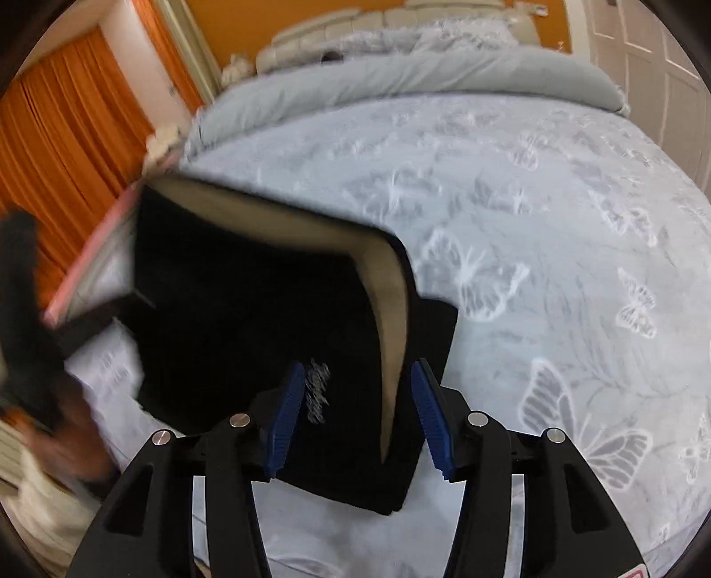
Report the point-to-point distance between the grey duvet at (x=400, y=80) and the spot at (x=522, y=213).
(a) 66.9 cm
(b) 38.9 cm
(a)
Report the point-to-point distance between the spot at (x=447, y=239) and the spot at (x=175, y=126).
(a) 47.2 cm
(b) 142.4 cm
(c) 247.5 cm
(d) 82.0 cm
(c)
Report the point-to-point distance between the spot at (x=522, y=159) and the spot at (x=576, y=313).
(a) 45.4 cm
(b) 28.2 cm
(b)
